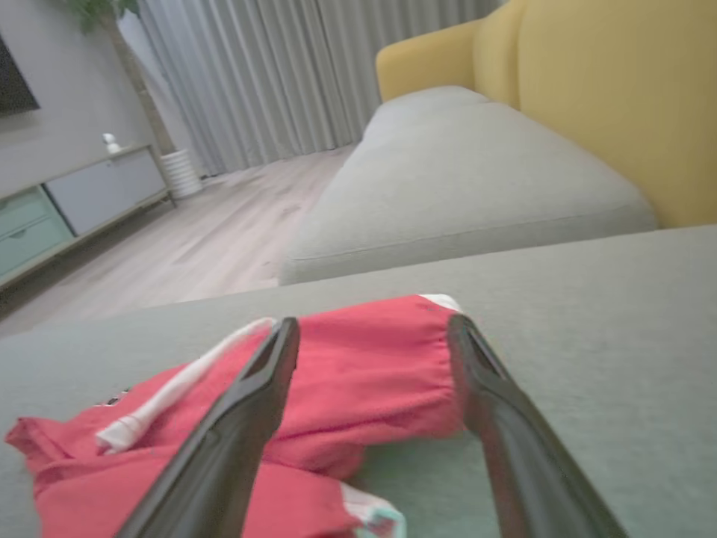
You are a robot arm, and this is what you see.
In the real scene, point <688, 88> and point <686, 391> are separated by 46.2 cm, point to point.
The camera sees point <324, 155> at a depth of 341.0 cm.
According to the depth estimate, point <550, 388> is 18.8 cm from the camera.
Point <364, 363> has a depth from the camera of 18.3 cm.
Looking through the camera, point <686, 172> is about 45.7 cm away.
